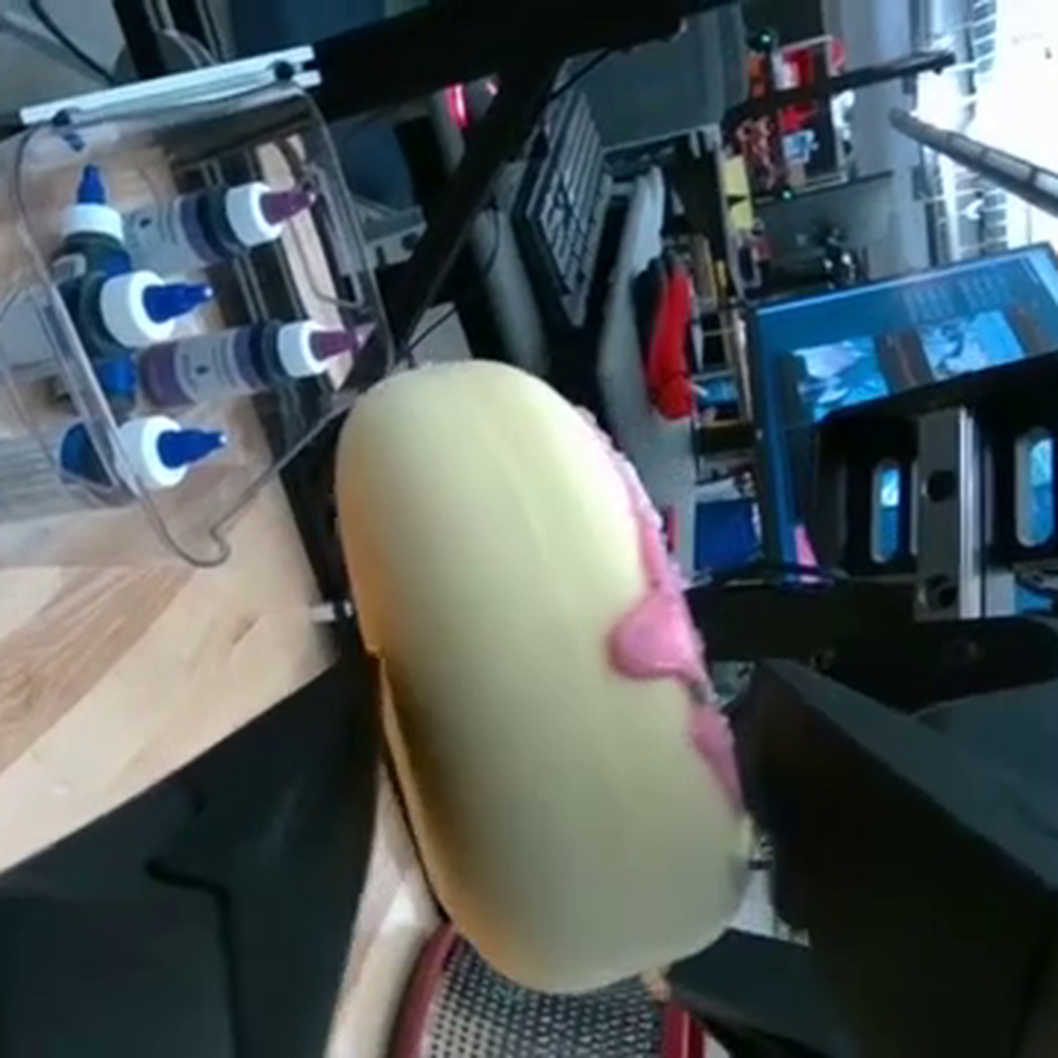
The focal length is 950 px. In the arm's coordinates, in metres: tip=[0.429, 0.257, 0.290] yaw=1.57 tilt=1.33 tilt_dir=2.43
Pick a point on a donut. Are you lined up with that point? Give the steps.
Donut: at (524, 692)
Going straight down, the gripper lands: left of the image
Gap right in the image ≈ -0.017 m (as if seen from straight overhead; perspective puts the point's pixel right of the landing spot)
Gap up in the image ≈ -0.005 m
Image right, in the arm's axes = (cos(yaw), sin(yaw)) = (cos(1.57), sin(1.57)) = (0.001, 1.000)
Image up, in the arm's axes = (-sin(yaw), cos(yaw)) = (-1.000, 0.001)
Move = gap right × image right + gap up × image up = -0.017 × (0.001, 1.000) + (-0.005) × (-1.000, 0.001) = (0.005, -0.017) m
Target = tip + move = (0.429, 0.257) + (0.005, -0.017) = (0.434, 0.240) m
Distance to move = √(0.005² + (-0.017)²) = 0.018 m
Lined up (within 0.02 m)? 0.018 < 0.02, so yes
